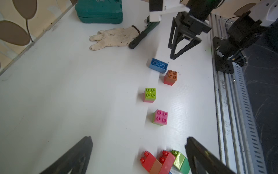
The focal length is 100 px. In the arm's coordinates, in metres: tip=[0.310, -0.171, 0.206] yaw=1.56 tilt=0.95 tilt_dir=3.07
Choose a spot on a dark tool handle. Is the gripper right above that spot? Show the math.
Dark tool handle: pixel (141, 37)
Going straight down, the gripper lands at: (133, 141)
Offset right in the picture ~ 0.028 m
Offset up in the picture ~ 0.368 m
Picture right, in the arm's axes = (cos(yaw), sin(yaw)) = (cos(1.56), sin(1.56)) = (0.011, 1.000)
Picture up, in the arm's axes = (-sin(yaw), cos(yaw)) = (-1.000, 0.011)
Move = offset right * picture right + offset up * picture up = 0.028 * (0.011, 1.000) + 0.368 * (-1.000, 0.011) = (-0.368, 0.032) m
New position = tip + move = (0.310, -0.171) + (-0.368, 0.032) = (-0.058, -0.139) m
Distance to move = sqrt((-0.368)**2 + 0.032**2) = 0.369 m
Lined up (within 0.02 m)? 0.369 >= 0.02, so no
